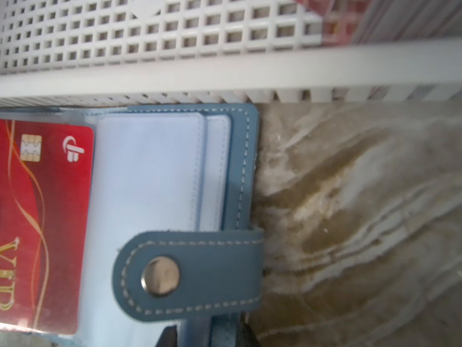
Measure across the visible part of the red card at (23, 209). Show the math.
Real span: about 8.6 cm
Opposite edges: (14, 330), (31, 123)
Span in the image = sqrt((31 - 14)^2 + (330 - 123)^2) = 208 px
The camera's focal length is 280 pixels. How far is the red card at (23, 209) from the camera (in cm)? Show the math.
Depth = focal length * real span / span in the image = 280 * 8.6 / 208 = 11.6 cm
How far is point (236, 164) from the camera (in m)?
0.097
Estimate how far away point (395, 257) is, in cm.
8.2
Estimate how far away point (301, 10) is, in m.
0.097
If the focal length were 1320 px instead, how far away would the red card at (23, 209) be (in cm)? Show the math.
Depth = focal length * real span / span in the image = 1320 * 8.6 / 208 = 54.6 cm
